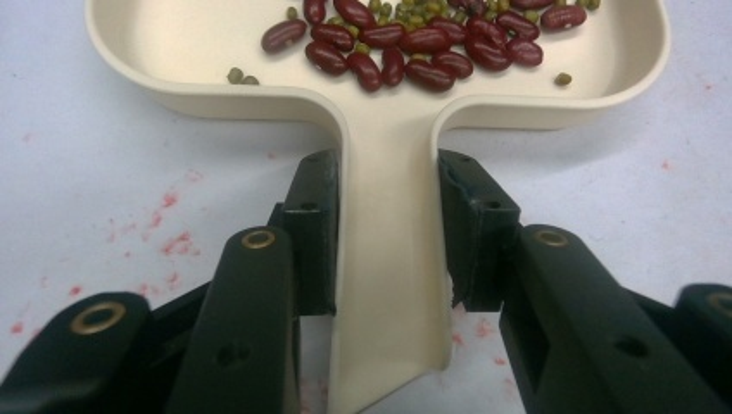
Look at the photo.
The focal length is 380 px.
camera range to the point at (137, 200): 12cm.
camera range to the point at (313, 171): 9cm.
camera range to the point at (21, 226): 11cm.
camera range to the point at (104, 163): 12cm.
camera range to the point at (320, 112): 10cm.
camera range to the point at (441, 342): 10cm.
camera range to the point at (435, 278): 10cm.
